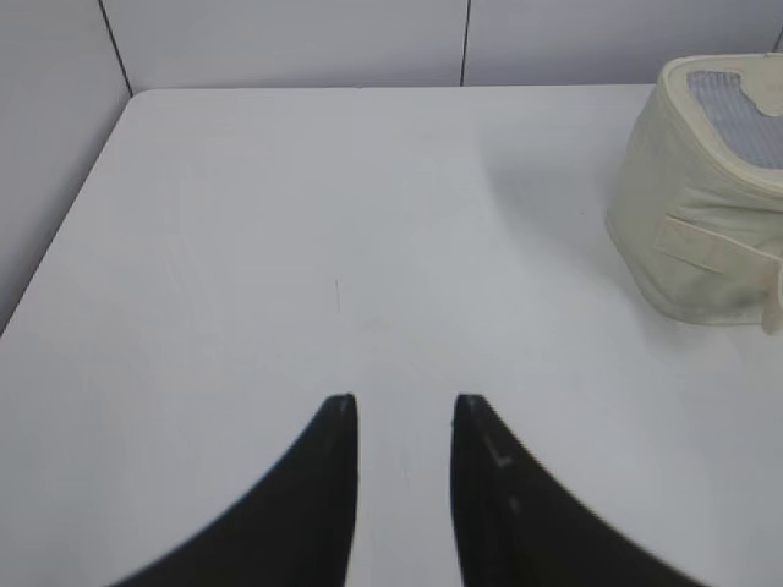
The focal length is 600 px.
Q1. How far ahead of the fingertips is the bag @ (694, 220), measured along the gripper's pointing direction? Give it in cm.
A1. It's 30.6cm.

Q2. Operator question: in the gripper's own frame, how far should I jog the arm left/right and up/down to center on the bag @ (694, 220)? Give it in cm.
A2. Move the gripper 20.6cm right and 4.4cm down.

